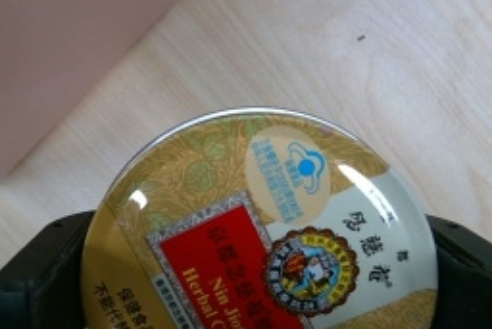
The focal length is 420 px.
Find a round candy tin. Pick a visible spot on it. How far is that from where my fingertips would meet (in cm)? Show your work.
Where the fingertips would meet: pixel (243, 233), depth: about 11.2 cm
Round candy tin: pixel (260, 268), depth: about 7.0 cm
Ahead = object depth - fingertip depth = 7.0 - 11.2 = -4.2 cm
Right of the fingertips: about 0.0 cm
Down from the fingertips: about 0.3 cm
Distance = sqrt(ahead^2 + right^2 + down^2) = sqrt((-4.2)^2 + 0.0^2 + 0.3^2) = 4.2 cm
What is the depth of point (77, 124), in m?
0.19
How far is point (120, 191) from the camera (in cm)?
7.0
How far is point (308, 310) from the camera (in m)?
0.07
